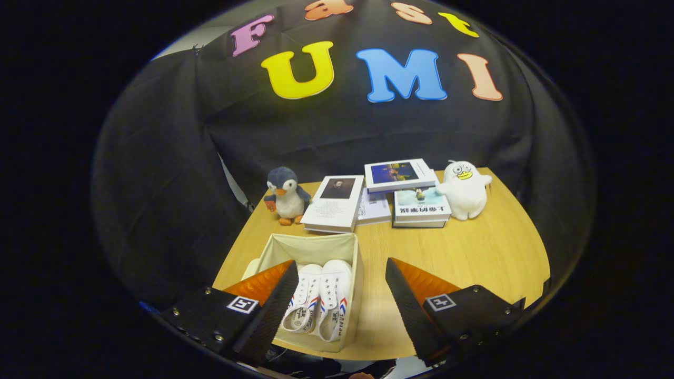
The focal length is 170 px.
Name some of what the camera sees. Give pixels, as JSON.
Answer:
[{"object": "open beige fabric storage box", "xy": [354, 273]}]

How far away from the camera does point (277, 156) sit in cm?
87.2

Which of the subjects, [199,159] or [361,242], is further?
[199,159]

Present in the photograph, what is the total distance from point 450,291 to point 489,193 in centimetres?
69.9

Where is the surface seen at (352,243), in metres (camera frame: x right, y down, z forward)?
(0.021, 0.109, 0.333)

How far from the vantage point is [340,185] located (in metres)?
0.664

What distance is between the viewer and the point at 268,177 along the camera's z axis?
0.539 metres

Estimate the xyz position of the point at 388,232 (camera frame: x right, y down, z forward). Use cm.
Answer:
(14.4, 13.0, 50.9)

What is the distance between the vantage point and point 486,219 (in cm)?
43.2

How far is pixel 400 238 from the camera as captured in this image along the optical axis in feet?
1.578

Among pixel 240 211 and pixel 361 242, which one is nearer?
pixel 361 242

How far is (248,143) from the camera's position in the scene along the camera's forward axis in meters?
0.822

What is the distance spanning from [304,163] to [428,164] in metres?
0.655

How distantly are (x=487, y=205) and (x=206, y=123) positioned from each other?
4.902 ft

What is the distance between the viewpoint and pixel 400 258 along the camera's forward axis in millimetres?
430

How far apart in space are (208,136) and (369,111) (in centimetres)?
94.3

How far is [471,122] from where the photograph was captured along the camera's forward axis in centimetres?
57.8

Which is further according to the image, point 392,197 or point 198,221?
point 198,221
